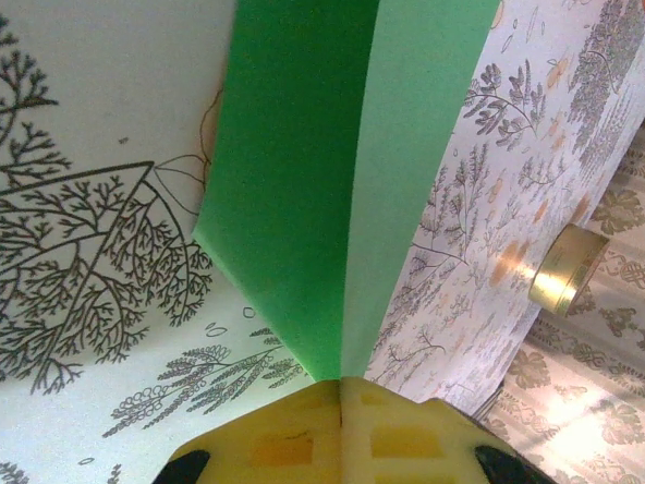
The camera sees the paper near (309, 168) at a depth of 8 cm.
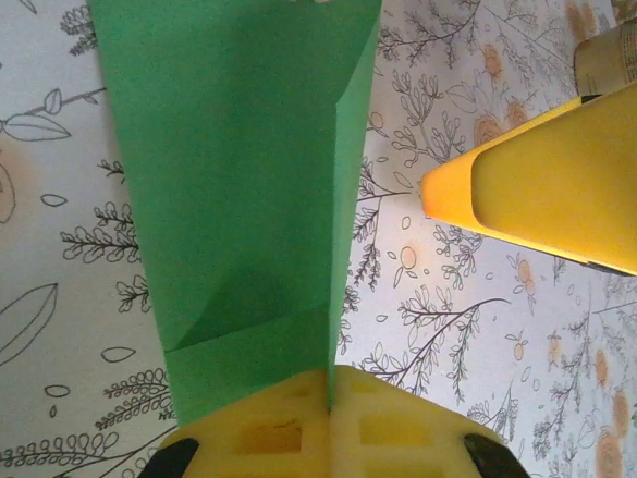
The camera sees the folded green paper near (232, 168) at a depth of 12 cm.
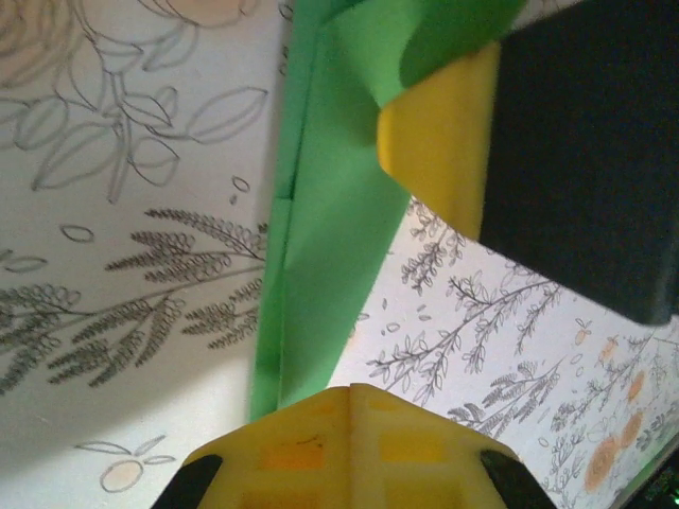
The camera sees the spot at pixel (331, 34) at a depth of 10 cm.
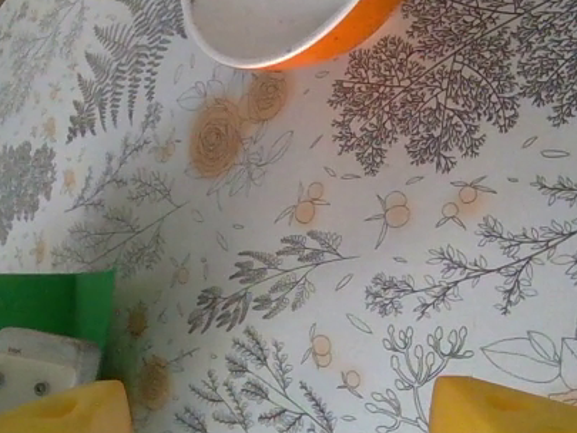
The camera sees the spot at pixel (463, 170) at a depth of 21 cm.
